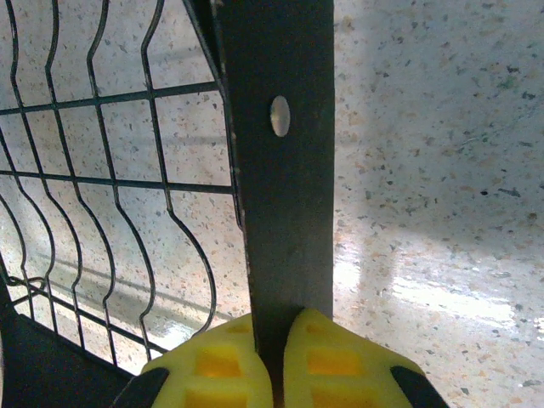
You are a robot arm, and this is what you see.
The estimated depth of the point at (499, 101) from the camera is 9.2 cm.
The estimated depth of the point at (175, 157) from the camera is 16.4 cm.
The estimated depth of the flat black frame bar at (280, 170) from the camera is 6.8 cm.
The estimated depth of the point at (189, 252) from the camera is 17.9 cm.
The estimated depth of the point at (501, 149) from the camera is 9.5 cm.
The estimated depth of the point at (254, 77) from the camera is 5.7 cm.
